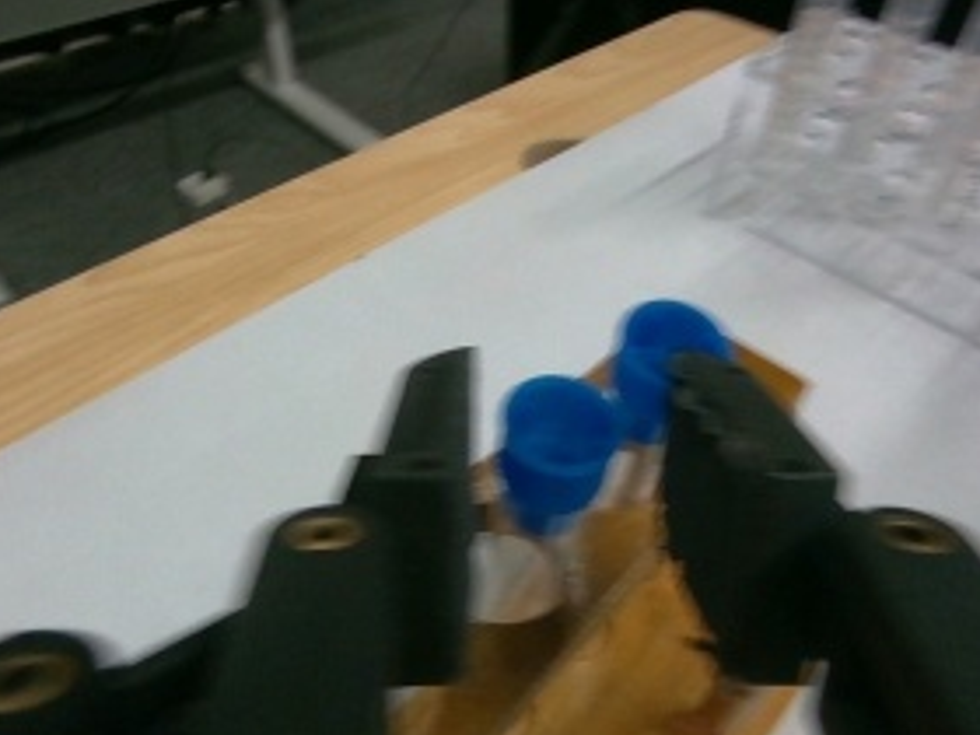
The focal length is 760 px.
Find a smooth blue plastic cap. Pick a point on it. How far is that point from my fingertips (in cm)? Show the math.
Where the fingertips would meet: pixel (565, 440), depth ≈ 11.4 cm
Smooth blue plastic cap: pixel (558, 442), depth ≈ 8.6 cm
Ahead = object depth - fingertip depth = 8.6 - 11.4 = -2.8 cm
Right of the fingertips ≈ -0.3 cm
Down from the fingertips ≈ -0.1 cm
Straight-line distance = √(ahead² + right² + down²) = √((-2.8)² + (-0.3)² + (-0.1)²) = 2.8 cm
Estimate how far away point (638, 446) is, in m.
0.10
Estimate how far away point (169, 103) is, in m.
1.68
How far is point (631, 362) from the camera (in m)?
0.09
